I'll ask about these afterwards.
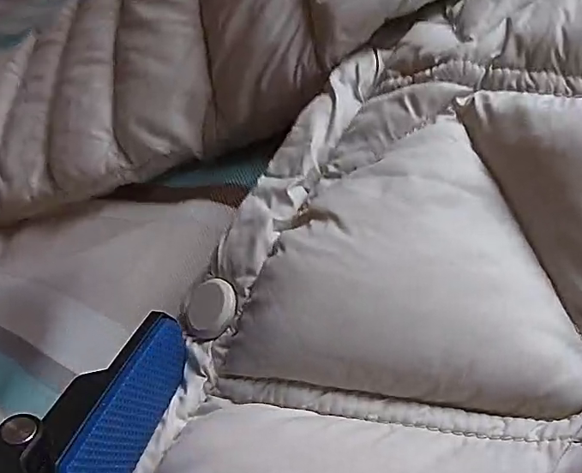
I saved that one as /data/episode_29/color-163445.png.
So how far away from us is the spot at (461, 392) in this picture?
About 8.2 cm.

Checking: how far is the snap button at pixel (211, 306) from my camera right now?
About 10.9 cm.

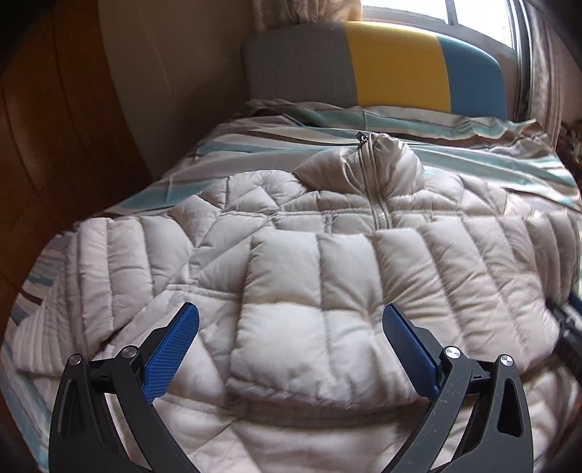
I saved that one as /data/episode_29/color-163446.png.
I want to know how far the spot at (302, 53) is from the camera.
About 56.5 cm.

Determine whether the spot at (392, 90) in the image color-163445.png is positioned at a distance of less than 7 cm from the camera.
No.

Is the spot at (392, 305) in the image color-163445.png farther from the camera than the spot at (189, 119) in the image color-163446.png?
No.

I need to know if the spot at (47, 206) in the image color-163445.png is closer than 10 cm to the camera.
No.

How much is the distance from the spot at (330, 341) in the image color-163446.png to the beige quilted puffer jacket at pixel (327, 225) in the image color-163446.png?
About 10.5 cm.

